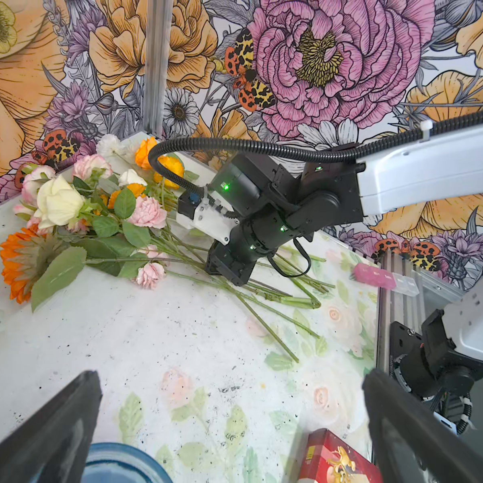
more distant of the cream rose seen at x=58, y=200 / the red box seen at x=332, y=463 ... The cream rose.
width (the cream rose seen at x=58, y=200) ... 7 cm.
